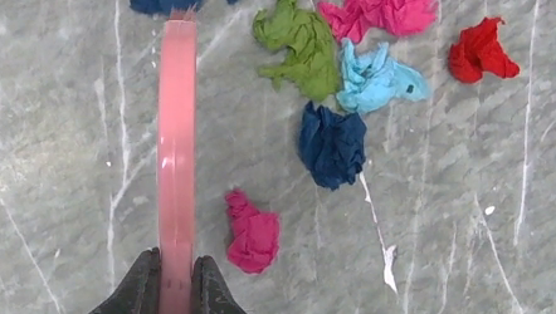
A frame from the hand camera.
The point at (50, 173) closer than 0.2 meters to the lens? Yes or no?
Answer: No.
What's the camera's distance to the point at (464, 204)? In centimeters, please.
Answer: Maybe 39.5 centimeters.
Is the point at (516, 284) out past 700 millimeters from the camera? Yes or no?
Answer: No.
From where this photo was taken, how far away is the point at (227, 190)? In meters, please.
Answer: 0.345 meters or so.
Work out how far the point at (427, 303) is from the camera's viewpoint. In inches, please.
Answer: I'd say 15.1 inches.
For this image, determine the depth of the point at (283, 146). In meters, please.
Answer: Somewhere near 0.357 meters.
